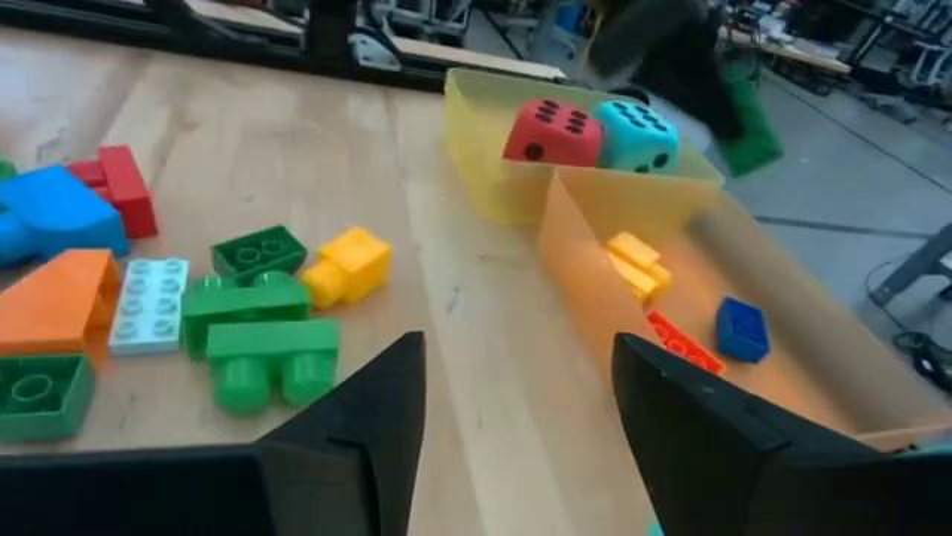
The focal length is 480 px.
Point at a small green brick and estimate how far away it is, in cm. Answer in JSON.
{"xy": [262, 252], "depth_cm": 30.2}
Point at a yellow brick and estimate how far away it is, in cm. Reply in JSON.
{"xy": [626, 246], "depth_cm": 39.3}
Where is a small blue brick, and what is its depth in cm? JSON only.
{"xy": [741, 325], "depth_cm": 37.6}
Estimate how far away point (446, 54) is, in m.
0.712
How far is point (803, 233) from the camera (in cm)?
254.4
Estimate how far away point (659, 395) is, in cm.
8.4
